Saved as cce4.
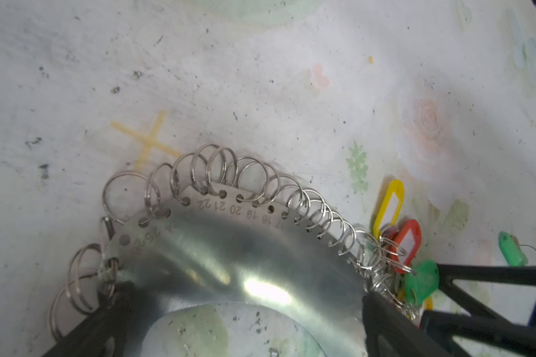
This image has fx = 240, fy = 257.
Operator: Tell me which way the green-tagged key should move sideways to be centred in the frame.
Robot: Left.
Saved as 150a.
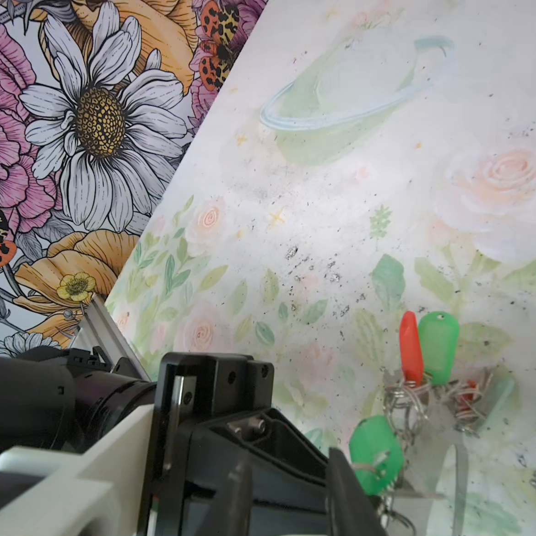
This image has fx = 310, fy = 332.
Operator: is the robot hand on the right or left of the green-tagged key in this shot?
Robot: Left.
